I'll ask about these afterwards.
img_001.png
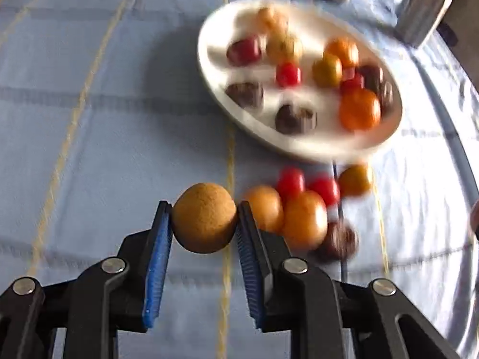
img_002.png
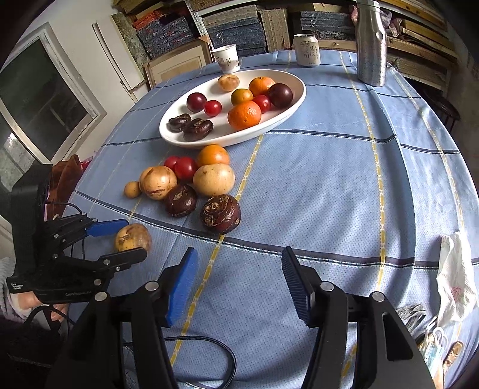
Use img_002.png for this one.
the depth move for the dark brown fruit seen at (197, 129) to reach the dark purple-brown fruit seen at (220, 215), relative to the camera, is closer
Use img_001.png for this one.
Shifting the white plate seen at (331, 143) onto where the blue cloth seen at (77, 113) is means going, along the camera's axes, 258 mm left, 31 mm up and 2 mm forward.
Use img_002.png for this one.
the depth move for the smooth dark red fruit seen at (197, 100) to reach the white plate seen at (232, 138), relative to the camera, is closer
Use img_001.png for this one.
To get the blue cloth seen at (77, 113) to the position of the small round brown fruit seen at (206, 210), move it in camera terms 129 mm right, 52 mm down and 177 mm back.
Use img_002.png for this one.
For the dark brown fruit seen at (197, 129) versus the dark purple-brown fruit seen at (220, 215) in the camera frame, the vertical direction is up.
